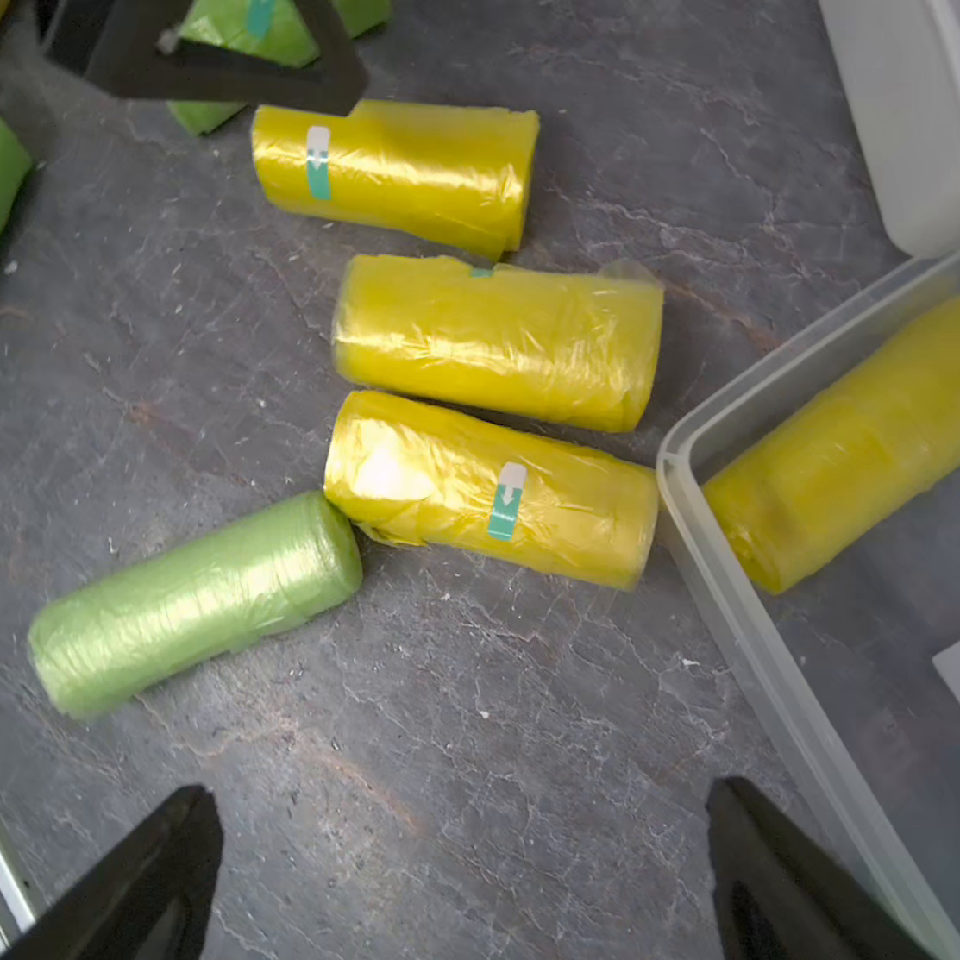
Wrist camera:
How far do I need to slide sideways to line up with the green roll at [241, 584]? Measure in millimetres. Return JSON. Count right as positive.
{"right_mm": -92}
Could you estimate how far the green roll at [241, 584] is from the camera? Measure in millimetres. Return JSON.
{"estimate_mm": 244}
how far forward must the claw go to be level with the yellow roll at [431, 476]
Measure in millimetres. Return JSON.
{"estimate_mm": 156}
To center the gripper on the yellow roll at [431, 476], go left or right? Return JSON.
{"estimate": "left"}
